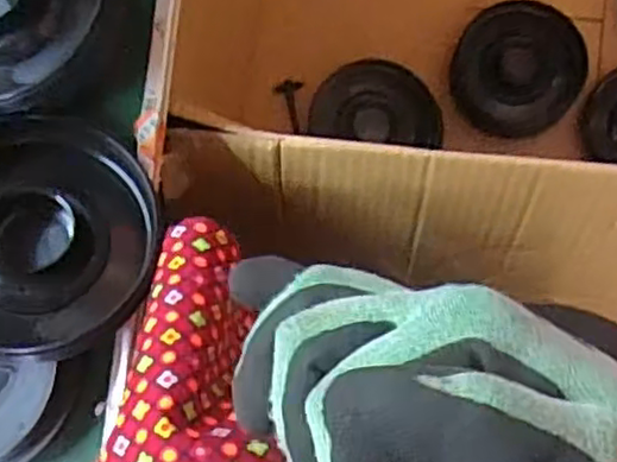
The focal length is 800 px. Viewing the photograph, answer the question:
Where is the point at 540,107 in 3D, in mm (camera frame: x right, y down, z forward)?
(227, -121, 791)

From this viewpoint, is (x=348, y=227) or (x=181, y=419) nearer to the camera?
(x=181, y=419)

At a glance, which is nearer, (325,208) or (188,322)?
(188,322)

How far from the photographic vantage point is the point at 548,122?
2.614 ft

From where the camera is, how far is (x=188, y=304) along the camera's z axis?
1.128ft

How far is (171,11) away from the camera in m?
0.436

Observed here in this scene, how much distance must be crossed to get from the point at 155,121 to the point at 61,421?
16.3 cm

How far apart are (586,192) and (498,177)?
0.168 ft

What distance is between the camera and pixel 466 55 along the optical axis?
801 mm

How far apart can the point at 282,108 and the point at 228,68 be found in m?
0.068

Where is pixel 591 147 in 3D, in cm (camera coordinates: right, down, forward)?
(28.9, -8.5, 82.4)

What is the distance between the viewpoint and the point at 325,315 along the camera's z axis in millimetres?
227

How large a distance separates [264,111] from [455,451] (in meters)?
0.661

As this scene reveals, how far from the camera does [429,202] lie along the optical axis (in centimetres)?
47.7

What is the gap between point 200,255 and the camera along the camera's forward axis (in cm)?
36.3

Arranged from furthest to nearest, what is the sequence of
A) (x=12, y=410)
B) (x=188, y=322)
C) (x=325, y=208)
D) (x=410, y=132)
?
(x=410, y=132) > (x=325, y=208) > (x=12, y=410) > (x=188, y=322)

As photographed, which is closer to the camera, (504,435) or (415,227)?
(504,435)

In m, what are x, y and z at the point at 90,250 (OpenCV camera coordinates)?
(-0.111, 0.010, 0.403)

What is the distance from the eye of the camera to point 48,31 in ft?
1.374

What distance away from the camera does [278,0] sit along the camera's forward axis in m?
0.851

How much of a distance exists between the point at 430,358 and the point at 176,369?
0.145 m

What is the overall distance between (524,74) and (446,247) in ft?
1.108

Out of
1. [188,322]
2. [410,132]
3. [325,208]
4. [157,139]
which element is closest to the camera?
[188,322]
